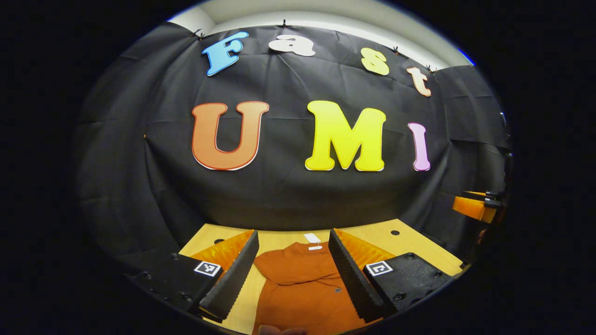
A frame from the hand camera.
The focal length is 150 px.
the surface at (267, 126) camera range: 22.0 inches.
estimated depth of the surface at (189, 88): 18.7 inches.
depth to the garment at (302, 279): 14.1 inches.
